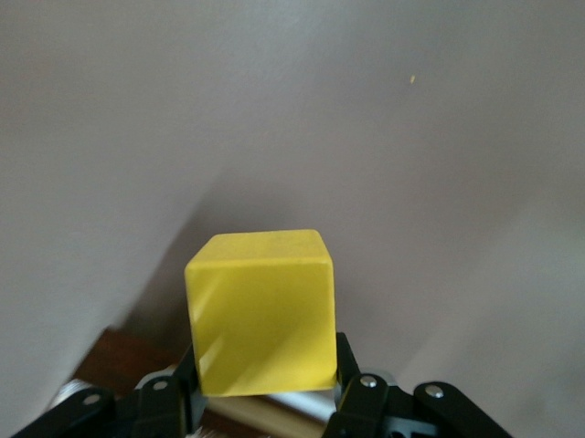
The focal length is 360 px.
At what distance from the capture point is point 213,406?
0.917 feet

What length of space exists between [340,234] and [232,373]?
0.314 meters

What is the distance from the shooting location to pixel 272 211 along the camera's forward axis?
0.404 meters

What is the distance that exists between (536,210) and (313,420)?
14.84 inches

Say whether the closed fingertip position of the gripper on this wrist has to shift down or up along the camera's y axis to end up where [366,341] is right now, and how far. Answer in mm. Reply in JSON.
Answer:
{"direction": "down", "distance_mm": 101}

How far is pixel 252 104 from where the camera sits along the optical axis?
371mm

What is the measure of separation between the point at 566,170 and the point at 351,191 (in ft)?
0.923

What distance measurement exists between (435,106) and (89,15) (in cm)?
36.6

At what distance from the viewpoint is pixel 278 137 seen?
1.259 feet

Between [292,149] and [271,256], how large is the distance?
0.942 feet

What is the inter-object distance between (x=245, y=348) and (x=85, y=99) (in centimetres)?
34.1

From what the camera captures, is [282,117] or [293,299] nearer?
[293,299]

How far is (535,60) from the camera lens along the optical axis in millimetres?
401

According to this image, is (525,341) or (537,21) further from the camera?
(525,341)

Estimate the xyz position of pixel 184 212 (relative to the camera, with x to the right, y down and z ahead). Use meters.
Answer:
(-0.122, -0.009, 0.390)

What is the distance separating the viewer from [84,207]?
1.226 ft

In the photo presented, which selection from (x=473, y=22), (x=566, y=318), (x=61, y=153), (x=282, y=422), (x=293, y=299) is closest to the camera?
(x=293, y=299)

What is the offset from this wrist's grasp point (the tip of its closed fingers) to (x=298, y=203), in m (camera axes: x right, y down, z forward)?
(0.015, -0.079, 0.242)

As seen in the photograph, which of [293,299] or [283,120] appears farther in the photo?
[283,120]

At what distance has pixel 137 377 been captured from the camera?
0.269m

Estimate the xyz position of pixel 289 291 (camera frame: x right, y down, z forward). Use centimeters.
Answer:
(-0.2, 2.3, 11.4)

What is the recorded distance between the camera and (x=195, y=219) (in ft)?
1.291

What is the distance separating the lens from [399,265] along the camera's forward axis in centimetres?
44.6

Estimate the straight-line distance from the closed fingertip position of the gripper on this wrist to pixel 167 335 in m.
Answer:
0.305

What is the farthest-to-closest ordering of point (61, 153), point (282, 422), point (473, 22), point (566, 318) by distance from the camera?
point (566, 318) > point (473, 22) > point (61, 153) > point (282, 422)

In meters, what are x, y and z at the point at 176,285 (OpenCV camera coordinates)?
(-0.136, 0.075, 0.408)

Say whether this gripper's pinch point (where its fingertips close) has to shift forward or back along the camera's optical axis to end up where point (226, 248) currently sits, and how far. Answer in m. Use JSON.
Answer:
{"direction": "back", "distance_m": 0.029}
